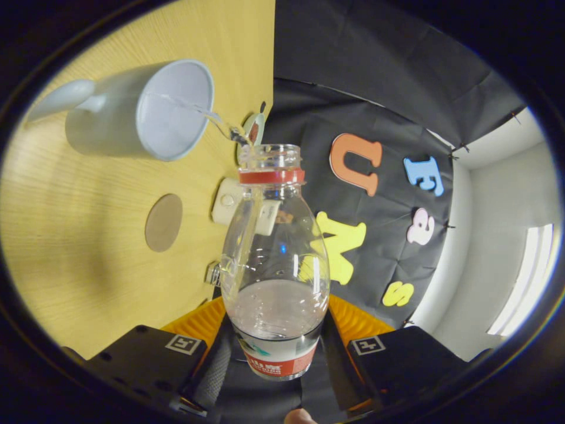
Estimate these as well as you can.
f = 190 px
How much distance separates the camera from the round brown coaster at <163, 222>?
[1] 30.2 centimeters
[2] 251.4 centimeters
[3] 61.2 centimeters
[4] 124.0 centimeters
[1] 30.2 centimeters
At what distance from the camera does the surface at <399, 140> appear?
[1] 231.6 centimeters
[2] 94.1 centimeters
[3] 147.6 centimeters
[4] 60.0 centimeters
[2] 94.1 centimeters
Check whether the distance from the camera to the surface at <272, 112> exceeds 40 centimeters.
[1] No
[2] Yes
[2] Yes
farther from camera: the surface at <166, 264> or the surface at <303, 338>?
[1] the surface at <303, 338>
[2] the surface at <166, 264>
[2] the surface at <166, 264>
